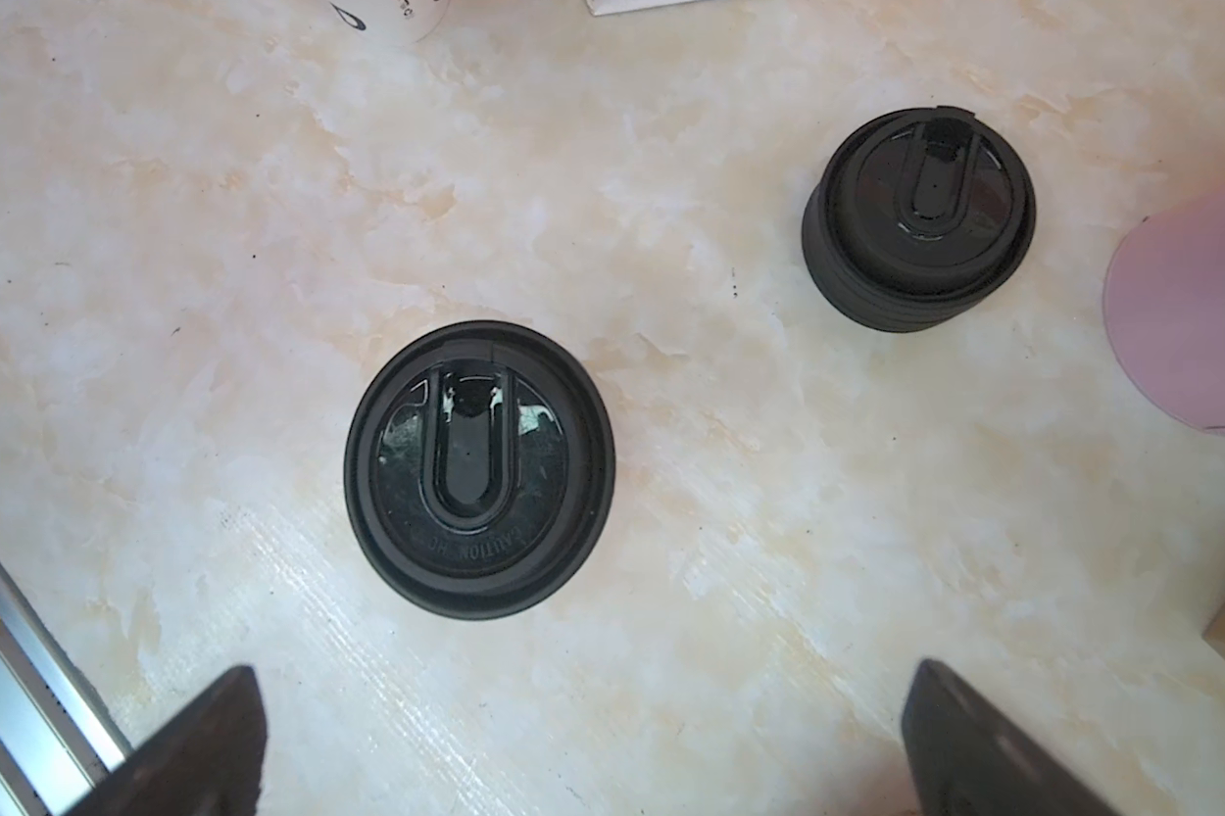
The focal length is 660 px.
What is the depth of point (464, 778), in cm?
29.9
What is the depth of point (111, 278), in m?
0.351
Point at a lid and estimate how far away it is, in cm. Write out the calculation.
Location: (483, 459)
Edge pixels: (345, 470), (613, 470)
Size in pixels = 613 - 345 = 268 px
Real size ≈ 8.4 cm
Distance = focal length · real size / size in pixels = 660 · 8.4 / 268 = 20.7 cm
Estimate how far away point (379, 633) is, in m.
0.312
